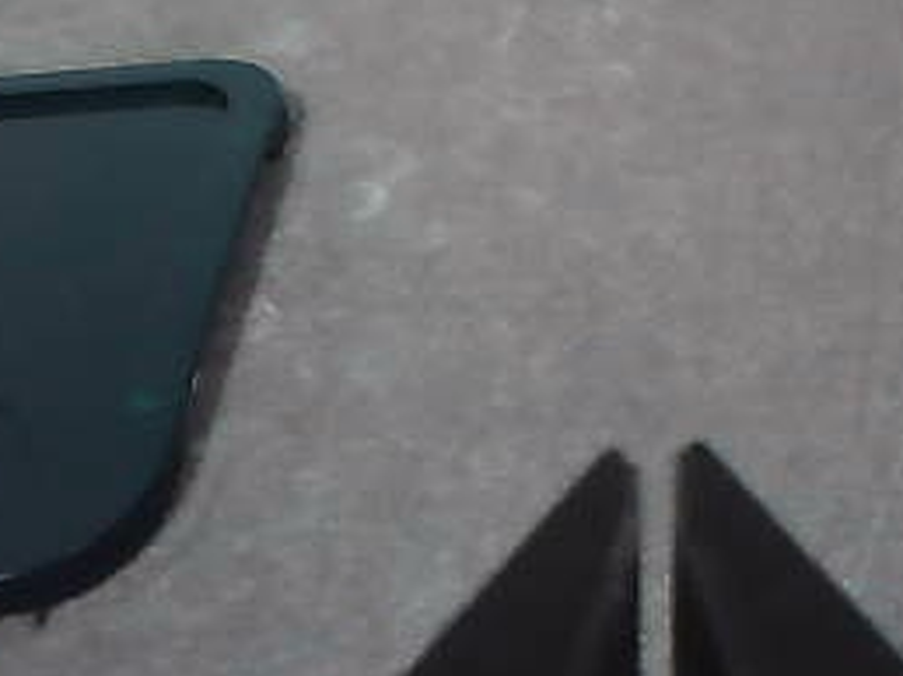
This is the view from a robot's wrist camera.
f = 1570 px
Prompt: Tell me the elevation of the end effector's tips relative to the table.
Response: The tips are 113 millimetres up.

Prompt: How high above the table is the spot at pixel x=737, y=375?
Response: Its height is 0 millimetres.

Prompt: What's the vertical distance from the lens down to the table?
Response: It's 207 millimetres up.

